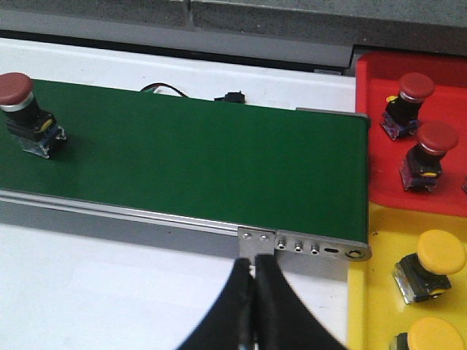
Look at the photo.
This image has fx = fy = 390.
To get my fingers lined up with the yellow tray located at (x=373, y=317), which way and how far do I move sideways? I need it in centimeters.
Right: 10.5 centimeters.

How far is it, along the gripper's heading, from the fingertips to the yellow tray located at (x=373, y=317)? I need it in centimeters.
18.8 centimeters.

